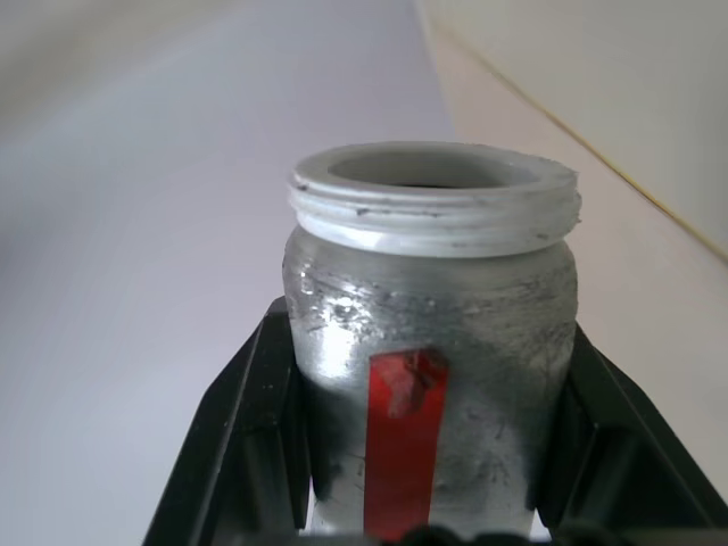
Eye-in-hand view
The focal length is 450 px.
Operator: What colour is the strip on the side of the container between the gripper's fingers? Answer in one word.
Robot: Red
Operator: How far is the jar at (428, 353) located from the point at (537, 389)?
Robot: 0.7in
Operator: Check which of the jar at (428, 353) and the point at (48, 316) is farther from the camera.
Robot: The point at (48, 316)
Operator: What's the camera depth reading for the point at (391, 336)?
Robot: 2.3in
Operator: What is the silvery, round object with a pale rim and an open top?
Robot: A jar or bottle-like container
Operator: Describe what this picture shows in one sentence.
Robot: A black gripper holds a worn, silvery open container with a white rim and a red strip on its side, in front of a plain, pale background.
